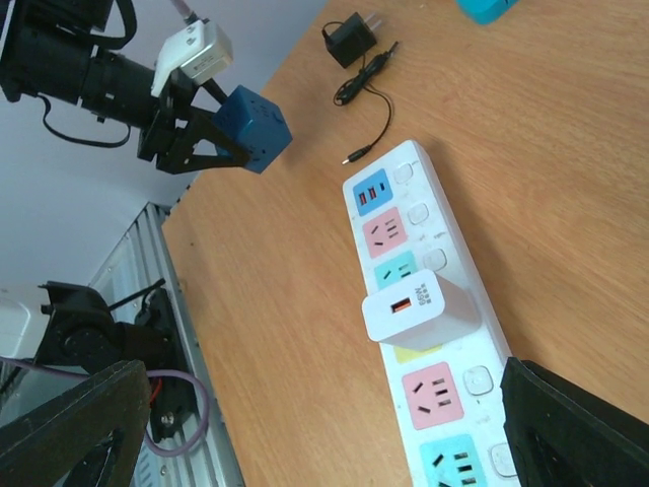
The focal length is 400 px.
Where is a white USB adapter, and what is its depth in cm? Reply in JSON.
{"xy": [422, 311], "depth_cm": 21.3}
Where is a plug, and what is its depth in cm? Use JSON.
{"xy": [352, 40], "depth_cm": 44.8}
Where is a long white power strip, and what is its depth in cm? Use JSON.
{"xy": [444, 388], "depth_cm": 24.3}
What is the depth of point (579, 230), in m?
0.253
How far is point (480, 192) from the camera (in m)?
0.308
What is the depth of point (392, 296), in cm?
22.9
